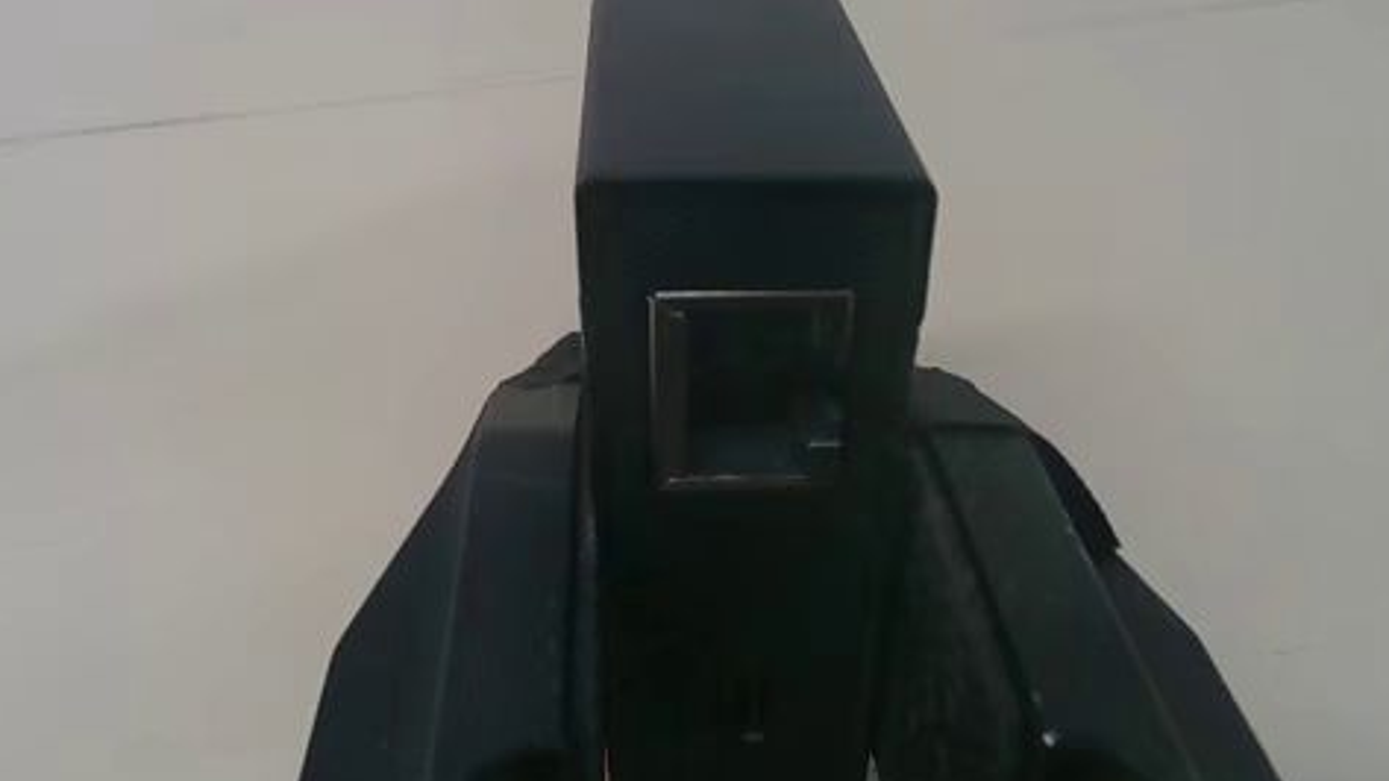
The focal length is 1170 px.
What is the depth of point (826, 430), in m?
0.071
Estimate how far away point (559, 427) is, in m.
0.079
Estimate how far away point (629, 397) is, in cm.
7.0
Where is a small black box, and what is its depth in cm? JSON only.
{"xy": [756, 198], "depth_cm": 6.6}
